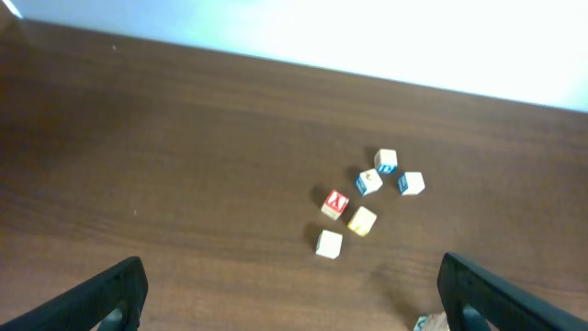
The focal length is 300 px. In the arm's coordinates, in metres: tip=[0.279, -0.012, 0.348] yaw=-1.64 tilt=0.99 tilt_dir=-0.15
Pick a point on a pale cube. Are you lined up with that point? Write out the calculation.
Pale cube: pixel (329, 239)
Going straight down, the gripper lands at: (259, 322)
Error right in the picture ≈ 0.095 m
Error up in the picture ≈ 0.111 m
Picture right, in the arm's axes = (cos(yaw), sin(yaw)) = (cos(-1.64), sin(-1.64)) = (-0.069, -0.998)
Picture up, in the arm's axes = (-sin(yaw), cos(yaw)) = (0.998, -0.069)
Move = error right × picture right + error up × picture up = 0.095 × (-0.069, -0.998) + 0.111 × (0.998, -0.069) = (0.104, -0.102) m
Target = tip + move = (0.279, -0.012) + (0.104, -0.102) = (0.383, -0.114) m
Distance to move = √(0.104² + (-0.102)²) = 0.146 m
Lined up (within 0.02 m)? 0.146 ≥ 0.02, so no
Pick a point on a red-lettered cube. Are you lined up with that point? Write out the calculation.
Red-lettered cube: pixel (335, 202)
Going straight down, the gripper lands at: (259, 322)
Error right in the picture ≈ 0.107 m
Error up in the picture ≈ 0.169 m
Picture right, in the arm's axes = (cos(yaw), sin(yaw)) = (cos(-1.64), sin(-1.64)) = (-0.069, -0.998)
Picture up, in the arm's axes = (-sin(yaw), cos(yaw)) = (0.998, -0.069)
Move = error right × picture right + error up × picture up = 0.107 × (-0.069, -0.998) + 0.169 × (0.998, -0.069) = (0.161, -0.118) m
Target = tip + move = (0.279, -0.012) + (0.161, -0.118) = (0.440, -0.130) m
Distance to move = √(0.161² + (-0.118)²) = 0.200 m
Lined up (within 0.02 m)? 0.200 ≥ 0.02, so no
